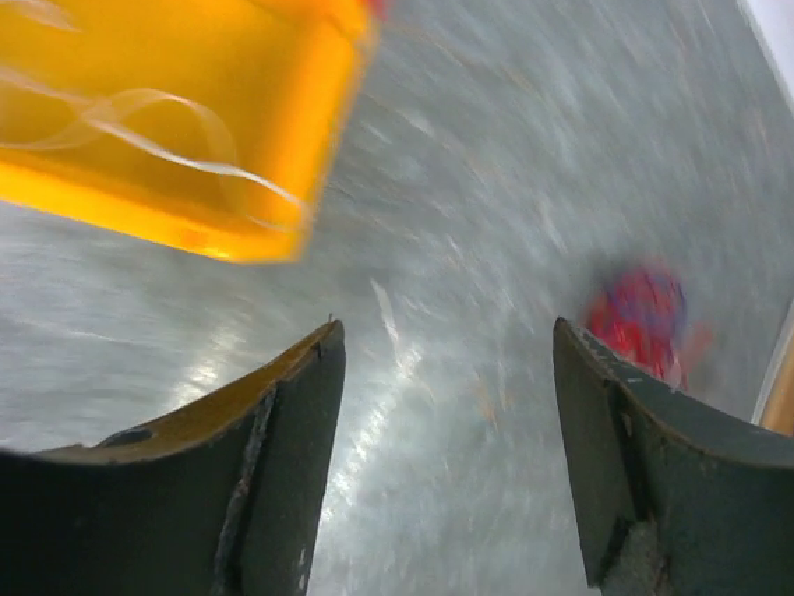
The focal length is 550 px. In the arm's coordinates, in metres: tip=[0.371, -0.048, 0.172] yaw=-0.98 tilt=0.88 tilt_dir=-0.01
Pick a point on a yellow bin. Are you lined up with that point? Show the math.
Yellow bin: at (182, 62)
Going straight down, the gripper lands at: (269, 254)
Offset right in the image ≈ -0.035 m
Offset up in the image ≈ 0.091 m
Image right, in the arm's axes = (cos(yaw), sin(yaw)) = (cos(-0.98), sin(-0.98)) = (0.557, -0.830)
Image up, in the arm's axes = (-sin(yaw), cos(yaw)) = (0.830, 0.557)
Move = offset right × image right + offset up × image up = -0.035 × (0.557, -0.830) + 0.091 × (0.830, 0.557) = (0.056, 0.080) m
New position = tip + move = (0.371, -0.048) + (0.056, 0.080) = (0.427, 0.032) m
Distance to move = √(0.056² + 0.080²) = 0.098 m
Lined up (within 0.02 m)? 0.098 ≥ 0.02, so no
